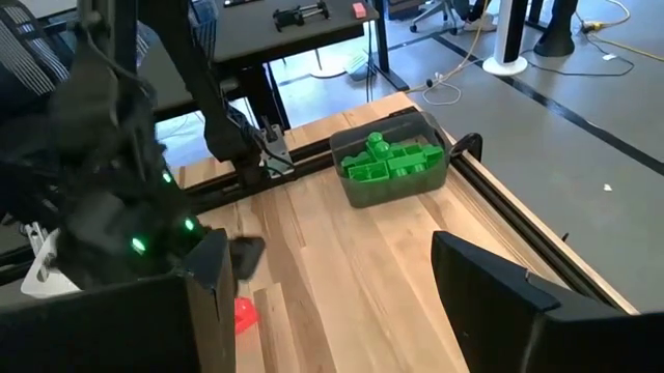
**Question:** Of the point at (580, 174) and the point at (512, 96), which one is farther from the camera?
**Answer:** the point at (512, 96)

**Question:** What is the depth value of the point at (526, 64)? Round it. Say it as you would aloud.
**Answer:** two hundred forty-one centimetres

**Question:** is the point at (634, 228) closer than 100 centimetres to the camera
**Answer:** no

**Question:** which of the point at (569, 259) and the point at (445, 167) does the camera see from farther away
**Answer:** the point at (445, 167)

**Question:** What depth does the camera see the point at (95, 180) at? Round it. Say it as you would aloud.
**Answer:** twenty-eight centimetres

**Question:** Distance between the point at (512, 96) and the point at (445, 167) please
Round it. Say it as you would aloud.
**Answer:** one hundred ninety-six centimetres

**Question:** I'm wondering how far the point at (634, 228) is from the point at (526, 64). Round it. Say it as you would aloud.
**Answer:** one hundred forty-eight centimetres

